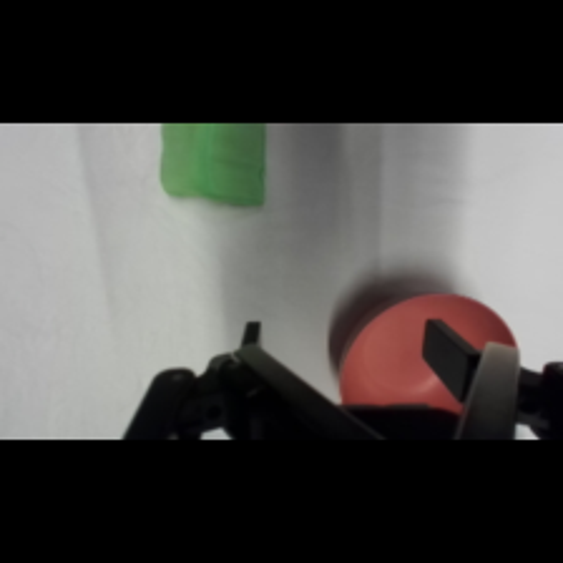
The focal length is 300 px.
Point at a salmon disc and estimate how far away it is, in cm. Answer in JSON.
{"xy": [403, 345], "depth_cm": 34.3}
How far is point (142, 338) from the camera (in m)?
0.336
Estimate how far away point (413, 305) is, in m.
0.326
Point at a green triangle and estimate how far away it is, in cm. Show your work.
Pixel: (214, 164)
Opposite edges: (162, 165), (265, 165)
Apparent size = 265 - 162 = 103 px
True size ~ 9.8 cm
Distance = focal length * true size / apparent size = 300 * 9.8 / 103 = 28.5 cm
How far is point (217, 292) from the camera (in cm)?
32.8
